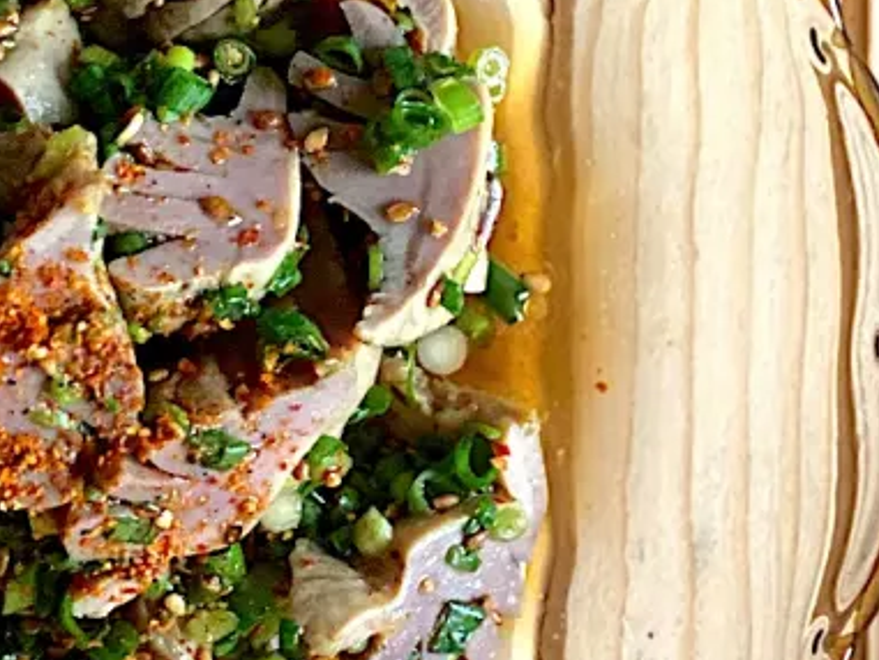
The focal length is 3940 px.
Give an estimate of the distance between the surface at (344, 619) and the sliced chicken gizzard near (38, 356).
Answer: roughly 5 cm
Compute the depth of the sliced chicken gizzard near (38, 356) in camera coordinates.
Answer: roughly 40 cm
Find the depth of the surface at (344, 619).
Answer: roughly 42 cm
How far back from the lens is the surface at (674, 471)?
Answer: roughly 44 cm
